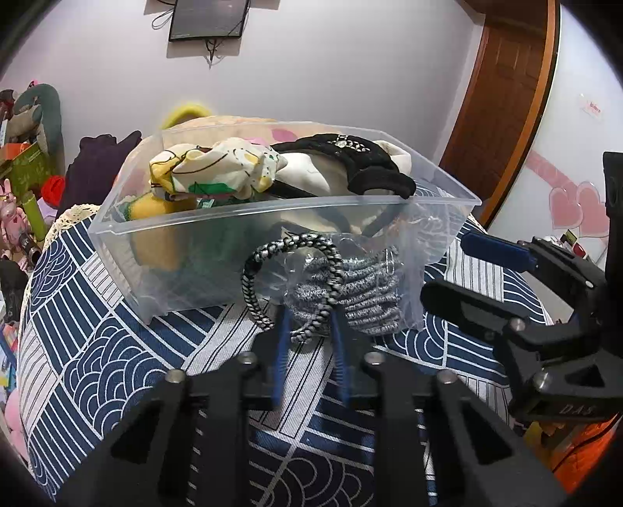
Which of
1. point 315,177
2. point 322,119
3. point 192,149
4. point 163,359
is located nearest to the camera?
point 192,149

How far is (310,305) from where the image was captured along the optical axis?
0.125 meters

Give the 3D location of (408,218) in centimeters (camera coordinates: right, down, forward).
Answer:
(5.8, -2.0, 13.5)

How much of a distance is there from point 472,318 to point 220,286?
0.417ft

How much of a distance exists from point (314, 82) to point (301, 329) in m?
1.544

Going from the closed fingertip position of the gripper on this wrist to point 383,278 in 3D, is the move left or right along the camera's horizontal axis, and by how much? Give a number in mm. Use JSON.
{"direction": "right", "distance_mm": 40}

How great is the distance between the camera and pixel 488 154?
1.440 meters

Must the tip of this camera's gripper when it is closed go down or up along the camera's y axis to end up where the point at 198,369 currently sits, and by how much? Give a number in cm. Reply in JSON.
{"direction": "down", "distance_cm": 3.2}

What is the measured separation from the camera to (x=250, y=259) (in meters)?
0.116

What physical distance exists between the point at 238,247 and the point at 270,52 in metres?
1.445

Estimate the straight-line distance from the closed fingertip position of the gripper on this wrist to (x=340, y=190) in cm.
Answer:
8.6

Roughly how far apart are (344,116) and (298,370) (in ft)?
5.545

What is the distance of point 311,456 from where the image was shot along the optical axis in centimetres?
8.7

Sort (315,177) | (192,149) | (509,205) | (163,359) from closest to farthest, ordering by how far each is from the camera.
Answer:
(192,149)
(163,359)
(315,177)
(509,205)

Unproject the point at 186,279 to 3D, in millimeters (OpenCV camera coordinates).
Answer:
(-66, 14, 114)

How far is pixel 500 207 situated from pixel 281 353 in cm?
144.8

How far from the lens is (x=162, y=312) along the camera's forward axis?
5.01 inches

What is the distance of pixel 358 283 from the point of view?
125 mm

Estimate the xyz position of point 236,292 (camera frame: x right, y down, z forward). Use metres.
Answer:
(-0.045, 0.024, 0.137)

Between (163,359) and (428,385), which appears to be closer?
(428,385)

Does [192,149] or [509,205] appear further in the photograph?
[509,205]

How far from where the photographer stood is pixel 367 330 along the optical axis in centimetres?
13.1

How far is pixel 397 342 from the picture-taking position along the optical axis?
0.464 feet

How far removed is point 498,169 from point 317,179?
1987mm

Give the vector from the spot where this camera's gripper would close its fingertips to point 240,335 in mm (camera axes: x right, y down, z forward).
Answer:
(-43, 15, 3)

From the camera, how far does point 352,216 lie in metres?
0.119

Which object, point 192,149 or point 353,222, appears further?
point 353,222
